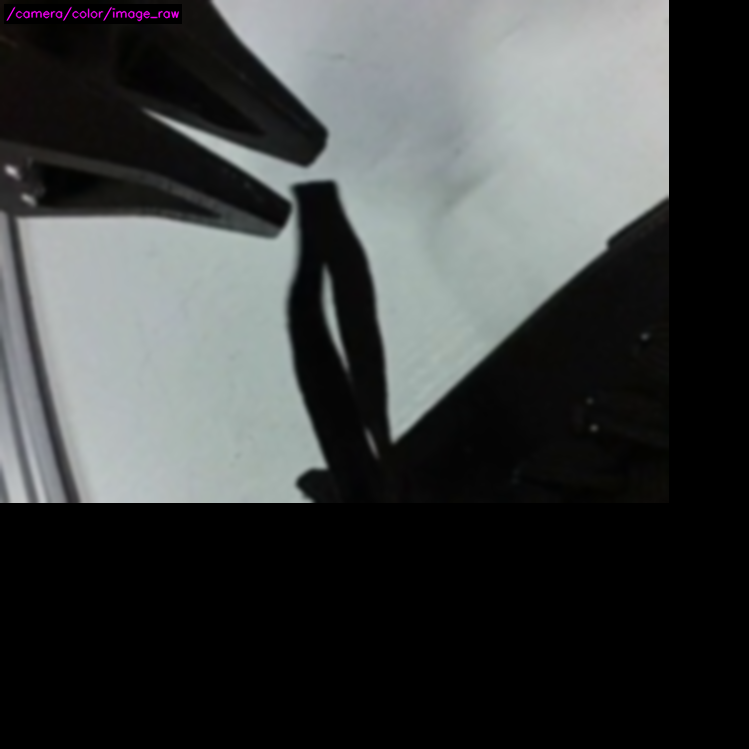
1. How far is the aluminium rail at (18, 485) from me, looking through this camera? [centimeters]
About 31.8 centimeters
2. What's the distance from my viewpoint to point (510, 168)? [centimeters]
About 19.6 centimeters
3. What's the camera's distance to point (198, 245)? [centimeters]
About 27.8 centimeters
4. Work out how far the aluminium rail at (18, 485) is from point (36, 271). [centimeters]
About 11.4 centimeters
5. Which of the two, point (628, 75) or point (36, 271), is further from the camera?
Point (36, 271)
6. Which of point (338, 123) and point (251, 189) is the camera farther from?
Point (338, 123)
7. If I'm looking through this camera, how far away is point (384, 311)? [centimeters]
About 21.3 centimeters
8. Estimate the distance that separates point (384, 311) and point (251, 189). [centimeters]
About 7.3 centimeters
